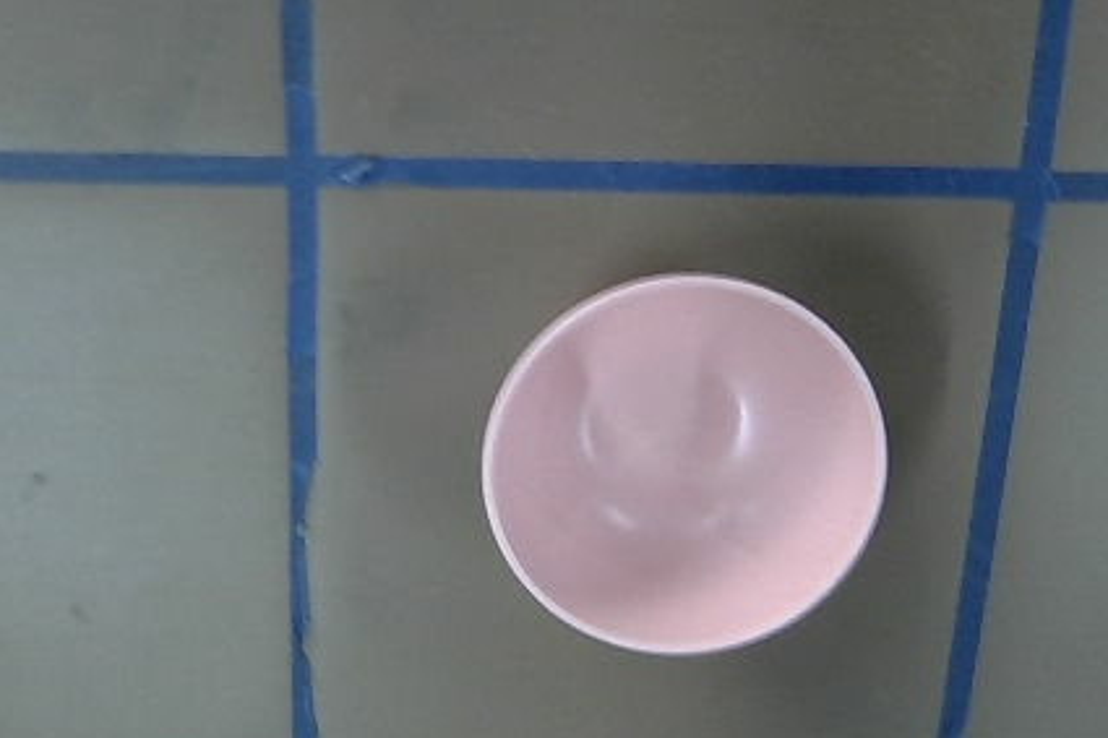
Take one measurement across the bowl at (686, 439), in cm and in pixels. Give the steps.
Actual span ≈ 12.0 cm
Edge pixels: (483, 464), (885, 464)
Span in pixels = 885 - 483 = 402 px
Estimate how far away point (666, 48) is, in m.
0.381
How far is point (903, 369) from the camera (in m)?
0.409
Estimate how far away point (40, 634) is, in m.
0.440
